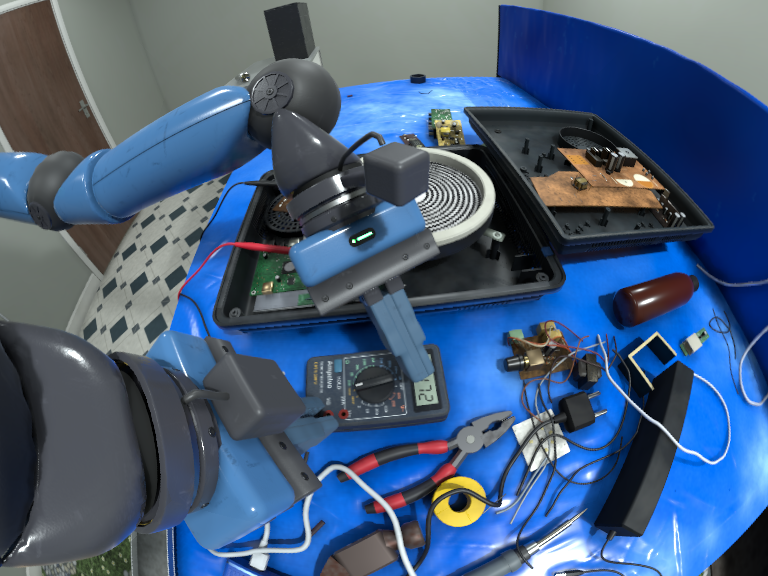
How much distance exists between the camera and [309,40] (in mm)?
1247

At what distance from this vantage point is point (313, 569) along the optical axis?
7.33 inches

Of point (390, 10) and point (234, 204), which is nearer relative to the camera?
point (234, 204)

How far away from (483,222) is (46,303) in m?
2.16

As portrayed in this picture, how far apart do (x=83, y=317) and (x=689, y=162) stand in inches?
103.59

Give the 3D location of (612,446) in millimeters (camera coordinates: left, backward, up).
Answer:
(-220, -219, -153)

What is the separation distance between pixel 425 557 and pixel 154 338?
1.52 m

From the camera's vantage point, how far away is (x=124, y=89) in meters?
1.60

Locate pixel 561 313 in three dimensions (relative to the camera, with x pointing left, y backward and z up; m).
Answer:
(-0.202, -0.318, -0.029)

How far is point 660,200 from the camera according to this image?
1.100 ft

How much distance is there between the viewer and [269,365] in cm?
13.6

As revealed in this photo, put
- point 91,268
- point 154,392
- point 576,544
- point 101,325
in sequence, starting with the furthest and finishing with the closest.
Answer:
point 91,268 > point 101,325 > point 576,544 > point 154,392

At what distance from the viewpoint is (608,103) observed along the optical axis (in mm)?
471

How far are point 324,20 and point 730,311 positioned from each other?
304.0cm

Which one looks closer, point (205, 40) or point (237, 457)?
point (237, 457)

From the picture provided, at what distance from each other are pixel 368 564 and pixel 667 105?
29.23 inches

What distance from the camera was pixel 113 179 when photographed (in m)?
0.20

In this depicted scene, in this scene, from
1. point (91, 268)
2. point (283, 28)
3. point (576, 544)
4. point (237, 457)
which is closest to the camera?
point (237, 457)

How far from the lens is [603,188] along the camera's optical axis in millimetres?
342

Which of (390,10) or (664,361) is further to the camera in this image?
(390,10)

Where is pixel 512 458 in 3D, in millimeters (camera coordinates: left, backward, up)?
(-112, -230, -148)

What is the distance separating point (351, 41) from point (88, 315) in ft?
9.56

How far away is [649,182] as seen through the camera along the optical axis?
347mm
